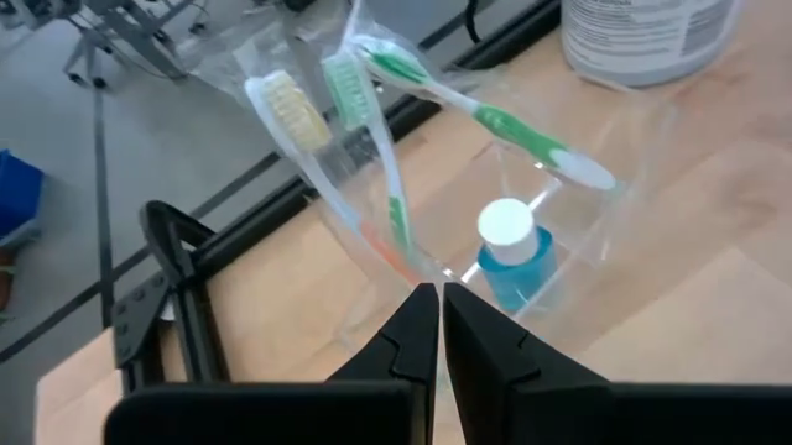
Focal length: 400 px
Across and up/down, how far is the toothbrush at (394,66) from where the TCP is pointing, in millimeters?

12 mm left, then 61 mm up

Along the approach vector, what's the offset from the TCP to the toothbrush at (394,66), in millimeters?

64 mm

